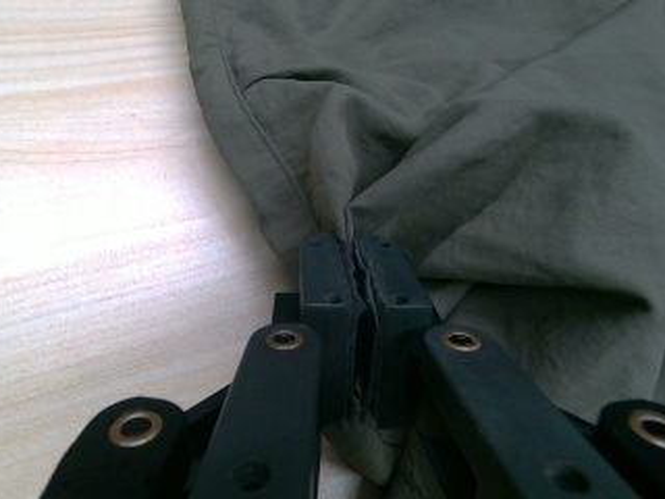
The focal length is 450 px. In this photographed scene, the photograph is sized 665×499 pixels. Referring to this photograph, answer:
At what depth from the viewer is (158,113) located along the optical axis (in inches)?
6.17

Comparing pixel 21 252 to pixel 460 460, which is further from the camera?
pixel 21 252

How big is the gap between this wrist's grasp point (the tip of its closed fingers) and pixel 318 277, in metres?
0.026

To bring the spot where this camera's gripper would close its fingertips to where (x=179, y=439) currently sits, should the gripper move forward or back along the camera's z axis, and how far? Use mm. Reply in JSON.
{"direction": "back", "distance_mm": 57}

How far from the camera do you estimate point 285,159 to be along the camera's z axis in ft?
0.482

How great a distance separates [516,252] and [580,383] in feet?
0.128

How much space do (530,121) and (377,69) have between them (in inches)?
3.17

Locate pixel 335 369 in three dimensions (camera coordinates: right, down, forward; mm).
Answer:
(0, 21, 80)

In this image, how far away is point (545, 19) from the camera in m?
0.229

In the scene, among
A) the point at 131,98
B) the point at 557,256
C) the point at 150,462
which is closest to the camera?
the point at 150,462

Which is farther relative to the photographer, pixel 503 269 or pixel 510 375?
pixel 503 269

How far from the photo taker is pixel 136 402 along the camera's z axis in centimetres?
6.1

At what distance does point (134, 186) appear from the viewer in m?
0.143

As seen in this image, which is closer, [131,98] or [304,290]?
[304,290]

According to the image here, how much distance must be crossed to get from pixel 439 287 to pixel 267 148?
70 mm

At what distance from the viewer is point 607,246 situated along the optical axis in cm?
10.9

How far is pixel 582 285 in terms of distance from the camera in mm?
108

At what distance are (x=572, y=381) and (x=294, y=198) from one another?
0.298 ft

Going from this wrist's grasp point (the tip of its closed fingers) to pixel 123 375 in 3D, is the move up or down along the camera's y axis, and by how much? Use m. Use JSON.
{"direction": "down", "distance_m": 0.027}

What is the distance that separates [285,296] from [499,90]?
14.6cm

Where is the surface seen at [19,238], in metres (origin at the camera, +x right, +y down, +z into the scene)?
(-0.092, -0.003, 0.127)

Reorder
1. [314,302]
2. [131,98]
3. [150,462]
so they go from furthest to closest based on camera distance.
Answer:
[131,98]
[314,302]
[150,462]

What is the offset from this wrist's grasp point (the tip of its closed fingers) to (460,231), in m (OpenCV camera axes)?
(0.032, -0.012, 0.014)

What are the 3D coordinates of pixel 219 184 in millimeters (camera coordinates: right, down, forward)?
(-38, -22, 148)

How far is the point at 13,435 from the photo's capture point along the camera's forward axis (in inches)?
4.22

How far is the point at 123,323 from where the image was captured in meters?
0.124

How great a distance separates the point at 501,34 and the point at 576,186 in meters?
0.132
